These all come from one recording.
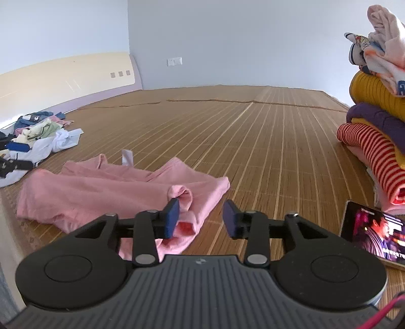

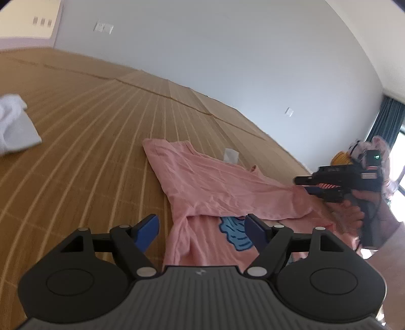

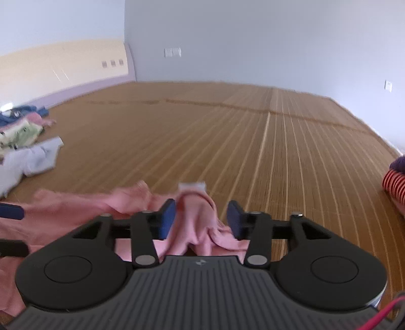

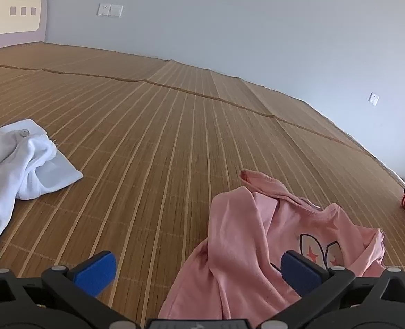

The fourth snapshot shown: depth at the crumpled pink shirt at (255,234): 0.8 feet
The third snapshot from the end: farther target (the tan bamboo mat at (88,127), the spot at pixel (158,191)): The tan bamboo mat at (88,127)
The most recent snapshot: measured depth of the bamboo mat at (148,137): 1.4 feet
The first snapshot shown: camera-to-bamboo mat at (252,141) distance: 1.3 feet
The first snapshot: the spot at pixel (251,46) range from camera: 4.8 feet
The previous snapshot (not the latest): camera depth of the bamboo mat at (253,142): 1.3 feet
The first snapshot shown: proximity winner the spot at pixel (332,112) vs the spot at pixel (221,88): The spot at pixel (332,112)
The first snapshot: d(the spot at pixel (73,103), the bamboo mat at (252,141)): 5.5 feet
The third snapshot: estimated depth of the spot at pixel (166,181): 0.9 feet
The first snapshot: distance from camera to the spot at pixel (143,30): 6.0 feet
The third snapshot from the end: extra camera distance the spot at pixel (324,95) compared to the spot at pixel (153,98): 3.9 feet
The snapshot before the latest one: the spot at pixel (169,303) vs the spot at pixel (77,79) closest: The spot at pixel (169,303)
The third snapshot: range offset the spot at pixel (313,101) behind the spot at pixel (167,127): 1.2 feet
